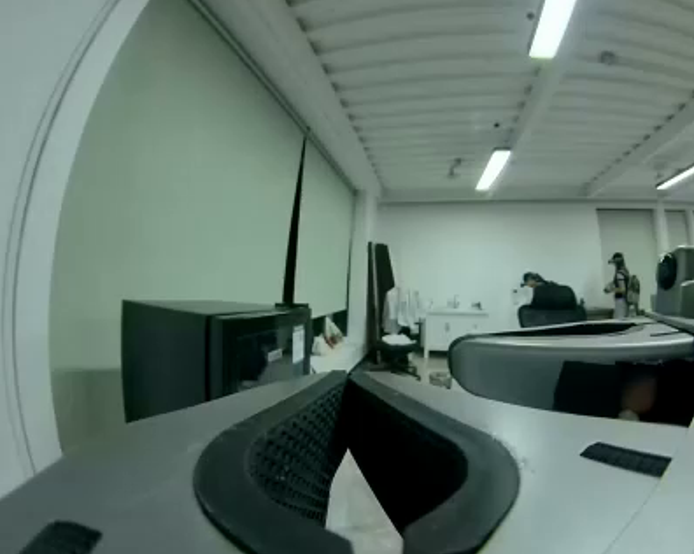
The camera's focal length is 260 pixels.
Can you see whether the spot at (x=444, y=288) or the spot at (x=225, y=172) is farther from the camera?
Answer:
The spot at (x=444, y=288)
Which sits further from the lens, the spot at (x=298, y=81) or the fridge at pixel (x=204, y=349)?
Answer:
The spot at (x=298, y=81)
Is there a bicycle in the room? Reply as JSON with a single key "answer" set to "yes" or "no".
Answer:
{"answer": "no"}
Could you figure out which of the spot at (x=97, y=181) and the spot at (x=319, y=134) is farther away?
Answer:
The spot at (x=319, y=134)
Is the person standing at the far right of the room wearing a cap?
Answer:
Yes, a dark cap
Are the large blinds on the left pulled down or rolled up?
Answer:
pulled down
